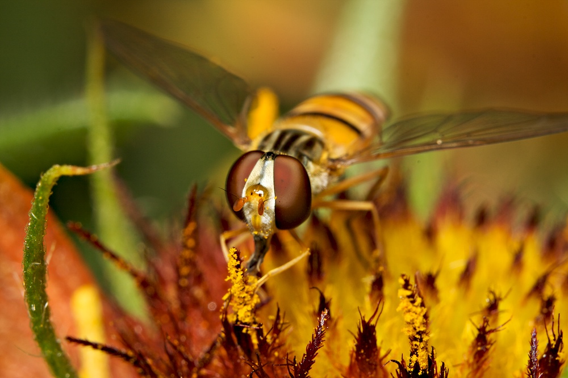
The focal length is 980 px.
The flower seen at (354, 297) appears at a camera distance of 29 millimetres.
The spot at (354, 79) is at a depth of 44 millimetres.
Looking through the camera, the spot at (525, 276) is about 31 millimetres away.
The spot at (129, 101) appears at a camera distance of 38 millimetres.
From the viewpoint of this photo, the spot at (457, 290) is 30 millimetres away.
